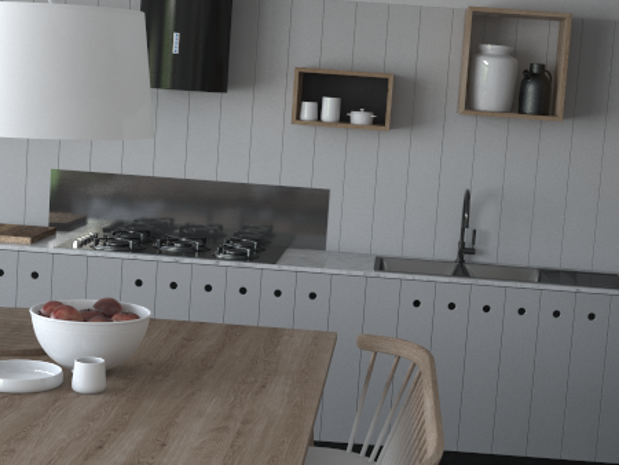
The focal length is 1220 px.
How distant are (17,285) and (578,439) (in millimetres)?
2564

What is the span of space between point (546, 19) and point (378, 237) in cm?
130

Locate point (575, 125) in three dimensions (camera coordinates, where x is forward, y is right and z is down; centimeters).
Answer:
(571, 126, -51)

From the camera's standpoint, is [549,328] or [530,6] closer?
[549,328]

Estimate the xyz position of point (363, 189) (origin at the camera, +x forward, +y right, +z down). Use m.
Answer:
(5.82, 0.26, -0.21)

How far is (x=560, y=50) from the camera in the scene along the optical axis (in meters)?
5.54

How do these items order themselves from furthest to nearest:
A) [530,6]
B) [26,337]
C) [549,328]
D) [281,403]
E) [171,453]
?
[530,6] → [549,328] → [26,337] → [281,403] → [171,453]

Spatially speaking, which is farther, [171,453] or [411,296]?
[411,296]

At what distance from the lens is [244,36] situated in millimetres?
5780

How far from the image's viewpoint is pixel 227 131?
5.84 metres

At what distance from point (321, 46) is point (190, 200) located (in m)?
0.97

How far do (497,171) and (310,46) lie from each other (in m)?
1.07

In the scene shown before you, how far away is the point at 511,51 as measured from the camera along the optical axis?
5519mm

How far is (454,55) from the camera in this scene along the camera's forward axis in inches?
225

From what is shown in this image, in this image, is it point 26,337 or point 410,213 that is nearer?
point 26,337

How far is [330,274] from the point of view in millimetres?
5308

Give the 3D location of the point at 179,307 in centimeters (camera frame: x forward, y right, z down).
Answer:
(537, -57, 33)

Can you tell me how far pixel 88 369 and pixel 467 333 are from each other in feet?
10.2

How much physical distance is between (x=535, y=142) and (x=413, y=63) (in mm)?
692

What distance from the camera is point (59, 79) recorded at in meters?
2.63

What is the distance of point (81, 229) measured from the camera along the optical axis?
595 cm

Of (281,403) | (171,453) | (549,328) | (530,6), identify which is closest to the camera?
(171,453)

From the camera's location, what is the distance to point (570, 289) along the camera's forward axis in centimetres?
523
